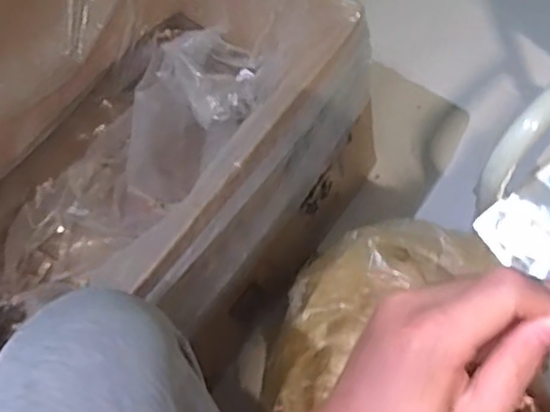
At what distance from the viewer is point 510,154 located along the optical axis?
20.61 inches

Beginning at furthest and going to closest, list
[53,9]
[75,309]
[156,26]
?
[156,26]
[53,9]
[75,309]

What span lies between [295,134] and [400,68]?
406mm

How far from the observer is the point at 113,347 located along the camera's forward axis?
390 millimetres

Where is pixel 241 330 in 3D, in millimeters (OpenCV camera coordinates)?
(-33, 142, 792)

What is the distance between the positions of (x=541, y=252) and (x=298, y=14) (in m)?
0.325

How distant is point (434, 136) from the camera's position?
912 millimetres

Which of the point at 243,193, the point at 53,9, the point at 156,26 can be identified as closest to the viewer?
the point at 243,193

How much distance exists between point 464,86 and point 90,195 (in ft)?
1.766

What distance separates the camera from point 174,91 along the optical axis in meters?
0.842

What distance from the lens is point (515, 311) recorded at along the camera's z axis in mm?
258

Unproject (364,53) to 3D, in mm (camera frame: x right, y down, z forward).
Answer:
(89, -150, 621)

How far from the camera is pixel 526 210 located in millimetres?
561

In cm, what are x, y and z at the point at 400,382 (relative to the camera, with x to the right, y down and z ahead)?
(5.2, 7.1, 26.7)

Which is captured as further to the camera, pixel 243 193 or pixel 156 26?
pixel 156 26

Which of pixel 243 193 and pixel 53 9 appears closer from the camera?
pixel 243 193

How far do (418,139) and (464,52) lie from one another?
0.155 m

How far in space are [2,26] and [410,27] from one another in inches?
20.81

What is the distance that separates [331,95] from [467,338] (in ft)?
1.240

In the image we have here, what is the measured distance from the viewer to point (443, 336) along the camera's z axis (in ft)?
0.847

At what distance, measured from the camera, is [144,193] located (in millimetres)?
958

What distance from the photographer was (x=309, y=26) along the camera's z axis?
635mm

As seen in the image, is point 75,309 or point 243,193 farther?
point 243,193
